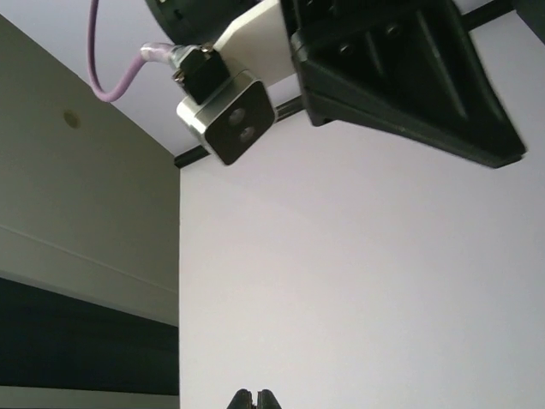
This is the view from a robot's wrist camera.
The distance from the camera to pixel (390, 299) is 716 mm.
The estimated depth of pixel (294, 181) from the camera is 949 mm.
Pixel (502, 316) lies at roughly 622 mm from the camera.
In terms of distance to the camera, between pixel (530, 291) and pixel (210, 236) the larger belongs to pixel (210, 236).
